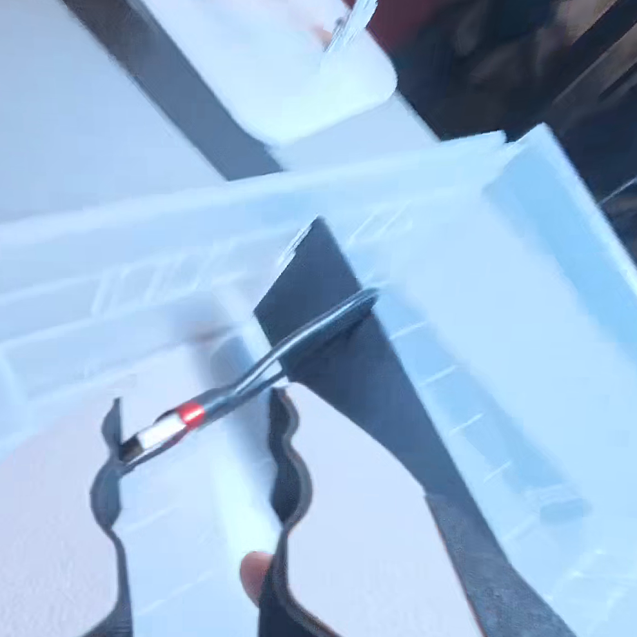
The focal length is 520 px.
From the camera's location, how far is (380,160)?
0.784 ft

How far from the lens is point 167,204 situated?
171 millimetres

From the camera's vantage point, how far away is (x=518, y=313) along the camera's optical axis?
335 mm

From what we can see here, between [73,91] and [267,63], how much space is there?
5.64 inches

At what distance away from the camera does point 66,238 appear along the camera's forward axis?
0.148m

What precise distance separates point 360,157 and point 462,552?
1.185 feet

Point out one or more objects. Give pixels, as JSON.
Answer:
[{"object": "clear plastic organiser tray", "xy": [520, 282]}, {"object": "small cable plug", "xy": [164, 432]}]

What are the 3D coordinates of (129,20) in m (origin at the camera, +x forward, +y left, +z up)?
(0.355, 0.122, 0.182)

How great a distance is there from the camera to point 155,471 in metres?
0.223

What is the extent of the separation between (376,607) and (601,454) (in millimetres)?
284

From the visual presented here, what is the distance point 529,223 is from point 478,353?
0.250 feet

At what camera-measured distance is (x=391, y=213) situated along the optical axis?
27.9 centimetres

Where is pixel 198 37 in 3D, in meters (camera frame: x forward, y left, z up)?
(0.375, 0.083, 0.176)

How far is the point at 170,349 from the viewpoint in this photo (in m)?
0.258

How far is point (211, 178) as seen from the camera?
1.082 feet
